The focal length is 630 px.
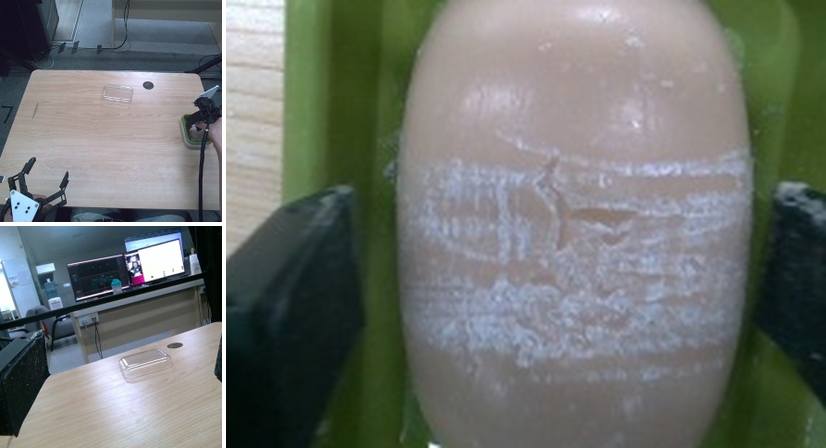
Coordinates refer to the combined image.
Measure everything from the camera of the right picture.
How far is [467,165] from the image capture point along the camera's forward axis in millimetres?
74

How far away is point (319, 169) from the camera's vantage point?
93 millimetres

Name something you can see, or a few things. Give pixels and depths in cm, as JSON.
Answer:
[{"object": "green soap dish", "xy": [317, 38], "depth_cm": 9.0}]

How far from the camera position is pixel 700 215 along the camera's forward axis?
7.6 centimetres

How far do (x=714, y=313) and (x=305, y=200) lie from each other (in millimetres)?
57

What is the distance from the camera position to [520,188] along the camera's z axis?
0.074 meters

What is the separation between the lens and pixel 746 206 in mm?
81

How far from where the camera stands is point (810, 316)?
82 mm

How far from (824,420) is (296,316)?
0.083m

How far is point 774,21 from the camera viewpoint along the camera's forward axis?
0.112 metres

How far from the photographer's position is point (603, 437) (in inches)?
3.19

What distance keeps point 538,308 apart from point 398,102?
1.94 inches

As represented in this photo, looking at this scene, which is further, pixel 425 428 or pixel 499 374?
pixel 425 428

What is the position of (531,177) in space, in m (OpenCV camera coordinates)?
(0.001, -0.005, 0.073)

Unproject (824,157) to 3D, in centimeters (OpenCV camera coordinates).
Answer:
(4.6, -1.0, 9.7)

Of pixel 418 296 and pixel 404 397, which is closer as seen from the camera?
pixel 418 296

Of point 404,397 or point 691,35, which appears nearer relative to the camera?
point 691,35

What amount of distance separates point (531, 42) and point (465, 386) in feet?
0.142
